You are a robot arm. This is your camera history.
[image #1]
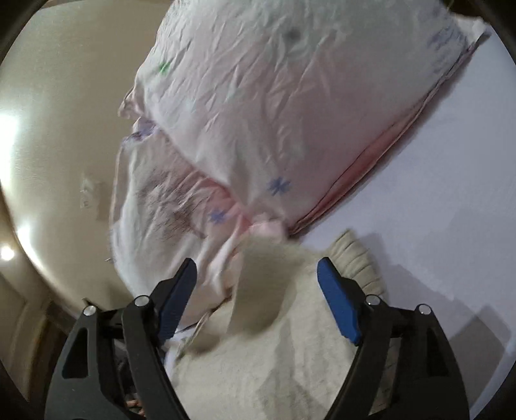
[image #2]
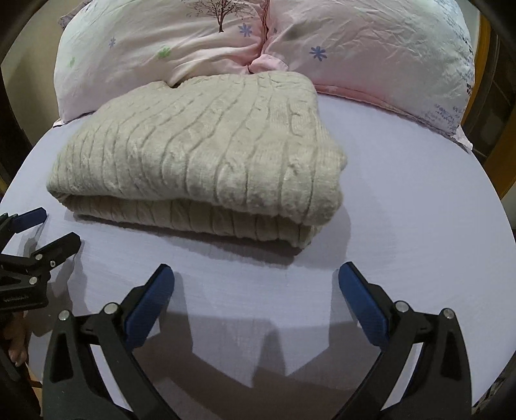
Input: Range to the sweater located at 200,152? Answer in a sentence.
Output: The image puts the sweater located at 200,152 at a depth of 8.2cm.
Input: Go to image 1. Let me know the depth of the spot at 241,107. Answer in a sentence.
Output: From where the picture was taken, the spot at 241,107 is about 18.1cm away.
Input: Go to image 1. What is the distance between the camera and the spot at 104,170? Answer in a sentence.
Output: The distance between the lens and the spot at 104,170 is 43.2cm.
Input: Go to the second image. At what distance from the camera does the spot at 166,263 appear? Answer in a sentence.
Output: Seen from the camera, the spot at 166,263 lies at a depth of 10.9cm.
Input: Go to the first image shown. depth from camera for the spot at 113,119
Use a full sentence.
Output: The camera's distance to the spot at 113,119 comes out to 36.3cm.
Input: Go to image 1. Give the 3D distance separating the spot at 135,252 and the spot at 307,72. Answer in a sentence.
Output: A straight line from the spot at 135,252 to the spot at 307,72 would be 39.0cm long.
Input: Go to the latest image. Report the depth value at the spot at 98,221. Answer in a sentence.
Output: By my estimate, the spot at 98,221 is 12.4cm from the camera.
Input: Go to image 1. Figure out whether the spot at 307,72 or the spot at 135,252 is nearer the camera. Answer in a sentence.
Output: The nearer to the camera, of the spot at 135,252 and the spot at 307,72, is the spot at 307,72.
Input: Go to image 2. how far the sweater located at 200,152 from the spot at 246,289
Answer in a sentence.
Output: The distance separating the sweater located at 200,152 and the spot at 246,289 is roughly 7.3cm.
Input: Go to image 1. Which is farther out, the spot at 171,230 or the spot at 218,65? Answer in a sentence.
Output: Of the spot at 171,230 and the spot at 218,65, the one with the larger depth is the spot at 171,230.
